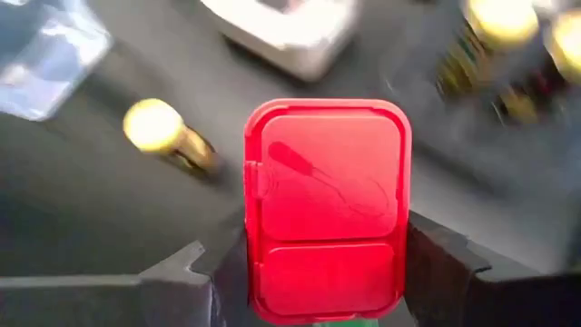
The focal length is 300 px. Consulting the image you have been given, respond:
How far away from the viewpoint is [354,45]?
0.415 metres

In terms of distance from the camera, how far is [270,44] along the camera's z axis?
1.158 feet

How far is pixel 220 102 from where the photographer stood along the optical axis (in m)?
0.420

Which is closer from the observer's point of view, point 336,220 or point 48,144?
point 336,220

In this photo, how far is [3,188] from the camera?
429 millimetres

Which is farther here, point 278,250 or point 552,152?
point 552,152

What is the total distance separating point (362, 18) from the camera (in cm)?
42.8

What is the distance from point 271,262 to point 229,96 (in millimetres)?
368

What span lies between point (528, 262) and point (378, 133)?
1.051 feet

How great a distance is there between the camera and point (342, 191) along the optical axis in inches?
3.39

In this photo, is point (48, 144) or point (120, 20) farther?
point (120, 20)

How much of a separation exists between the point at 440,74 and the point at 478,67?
0.063m

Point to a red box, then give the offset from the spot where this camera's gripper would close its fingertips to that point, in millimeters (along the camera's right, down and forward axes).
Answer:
(328, 209), offset (0, -6, -23)

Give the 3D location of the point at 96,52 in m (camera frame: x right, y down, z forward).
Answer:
(-0.324, -0.186, 0.480)

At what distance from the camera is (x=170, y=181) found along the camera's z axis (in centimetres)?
39.1

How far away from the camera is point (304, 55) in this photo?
13.40 inches

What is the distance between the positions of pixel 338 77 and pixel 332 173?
343mm

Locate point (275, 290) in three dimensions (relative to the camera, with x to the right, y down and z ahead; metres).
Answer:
(-0.005, 0.037, 0.087)
